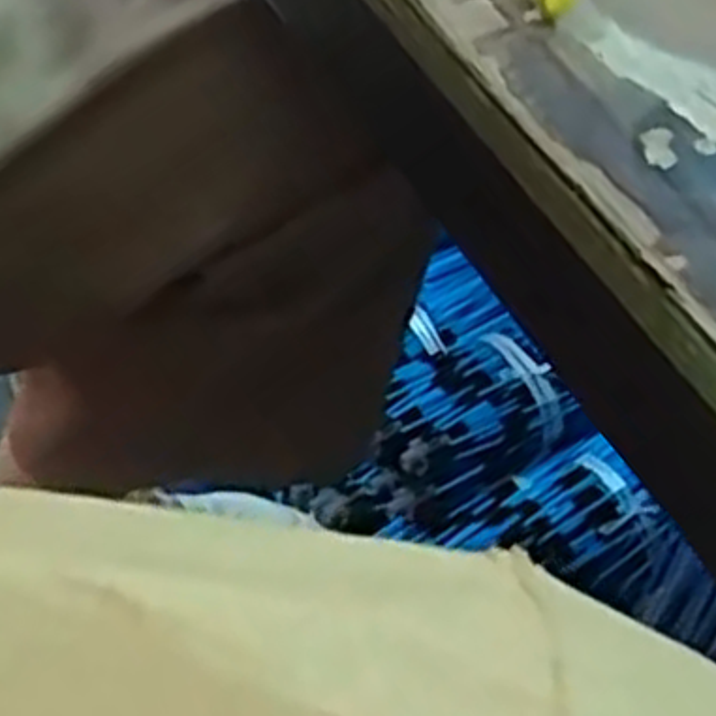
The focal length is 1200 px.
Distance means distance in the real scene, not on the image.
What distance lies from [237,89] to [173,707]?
1.106 feet

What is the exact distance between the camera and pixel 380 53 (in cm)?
28.6

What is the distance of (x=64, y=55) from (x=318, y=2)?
136 millimetres

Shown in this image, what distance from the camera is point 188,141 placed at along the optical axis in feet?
1.400

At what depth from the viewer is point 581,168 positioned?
22.8 cm

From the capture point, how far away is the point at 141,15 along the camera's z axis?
40.7 centimetres

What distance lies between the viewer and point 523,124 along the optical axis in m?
0.239

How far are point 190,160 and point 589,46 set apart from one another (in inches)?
8.07

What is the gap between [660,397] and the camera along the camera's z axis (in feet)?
0.740

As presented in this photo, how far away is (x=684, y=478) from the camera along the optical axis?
230 mm

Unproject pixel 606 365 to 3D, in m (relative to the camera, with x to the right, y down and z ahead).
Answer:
(0.050, 0.001, 0.239)

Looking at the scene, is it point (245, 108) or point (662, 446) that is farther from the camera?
point (245, 108)

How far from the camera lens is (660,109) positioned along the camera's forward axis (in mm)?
242

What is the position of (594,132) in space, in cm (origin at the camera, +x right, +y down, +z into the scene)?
(4.8, -4.6, 23.6)

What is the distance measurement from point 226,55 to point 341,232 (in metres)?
0.076

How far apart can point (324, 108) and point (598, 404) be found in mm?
197

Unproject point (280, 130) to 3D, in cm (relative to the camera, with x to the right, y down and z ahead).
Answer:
(-2.7, -8.0, 41.8)

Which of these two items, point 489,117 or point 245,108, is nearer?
point 489,117

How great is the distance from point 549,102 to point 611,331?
0.049 metres

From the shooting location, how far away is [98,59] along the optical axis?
40.8 cm
